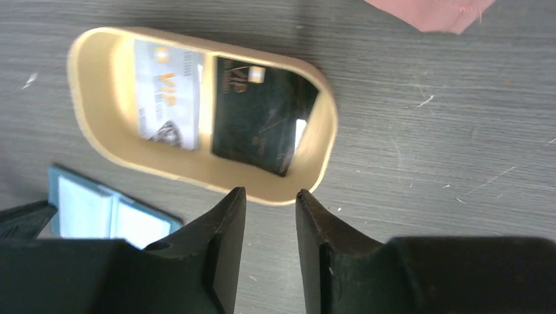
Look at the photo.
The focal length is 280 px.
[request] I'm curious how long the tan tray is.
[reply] Roughly 19.7 centimeters
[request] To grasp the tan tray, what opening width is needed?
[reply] Roughly 10.6 centimeters
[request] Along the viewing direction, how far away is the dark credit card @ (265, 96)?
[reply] Roughly 21.6 centimeters
